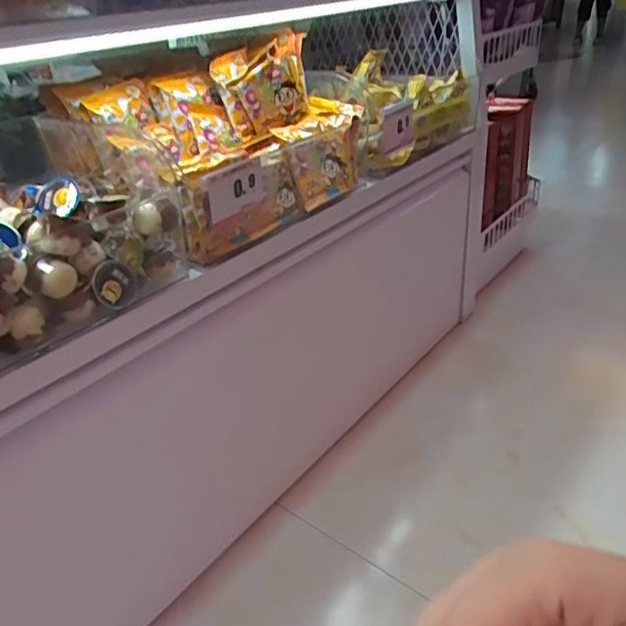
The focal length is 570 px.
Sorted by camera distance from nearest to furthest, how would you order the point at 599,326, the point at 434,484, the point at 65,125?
the point at 65,125 < the point at 434,484 < the point at 599,326

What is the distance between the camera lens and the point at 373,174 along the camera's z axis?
821mm

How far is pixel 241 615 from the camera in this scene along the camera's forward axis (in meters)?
0.70

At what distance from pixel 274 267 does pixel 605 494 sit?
0.58m

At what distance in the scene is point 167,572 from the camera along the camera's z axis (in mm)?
740

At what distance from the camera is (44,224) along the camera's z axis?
491 millimetres

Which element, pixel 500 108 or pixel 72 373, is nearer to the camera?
pixel 72 373

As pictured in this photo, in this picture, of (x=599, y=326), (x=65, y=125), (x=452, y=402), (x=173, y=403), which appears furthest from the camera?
(x=599, y=326)

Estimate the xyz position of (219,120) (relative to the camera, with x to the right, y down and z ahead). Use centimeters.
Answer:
(-11.8, -24.3, 71.9)

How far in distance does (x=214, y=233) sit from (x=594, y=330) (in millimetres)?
828

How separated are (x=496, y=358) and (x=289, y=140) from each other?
606 mm

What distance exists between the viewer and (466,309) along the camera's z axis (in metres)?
1.17

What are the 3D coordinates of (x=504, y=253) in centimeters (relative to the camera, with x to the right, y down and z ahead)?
(40.7, -12.8, 121.8)

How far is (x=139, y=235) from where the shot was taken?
0.56m

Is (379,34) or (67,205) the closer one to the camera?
(67,205)

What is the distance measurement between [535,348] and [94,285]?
2.804 feet

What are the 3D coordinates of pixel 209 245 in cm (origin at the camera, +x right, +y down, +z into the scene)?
(-11.2, -7.3, 61.8)

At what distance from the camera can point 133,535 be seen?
28.54 inches

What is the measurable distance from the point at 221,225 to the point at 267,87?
0.23m

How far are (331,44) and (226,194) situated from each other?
737 millimetres

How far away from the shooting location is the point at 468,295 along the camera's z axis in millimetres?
1159

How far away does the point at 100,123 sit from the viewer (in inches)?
24.50
